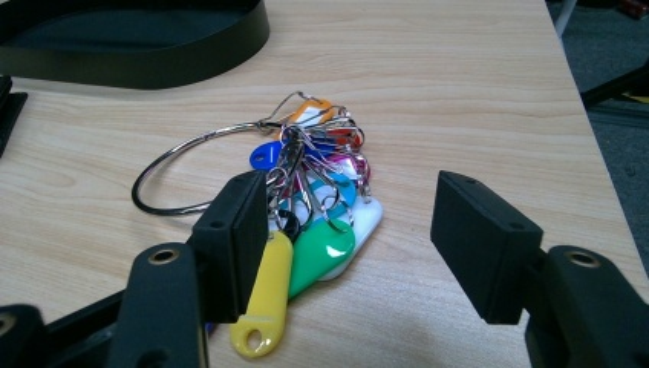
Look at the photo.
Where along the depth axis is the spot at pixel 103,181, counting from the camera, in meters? 0.189 m
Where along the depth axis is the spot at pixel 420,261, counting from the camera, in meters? 0.138 m
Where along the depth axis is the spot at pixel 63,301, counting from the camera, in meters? 0.141 m
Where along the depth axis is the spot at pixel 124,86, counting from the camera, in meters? 0.257 m
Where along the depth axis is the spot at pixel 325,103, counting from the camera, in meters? 0.211 m
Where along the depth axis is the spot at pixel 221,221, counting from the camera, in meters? 0.072 m
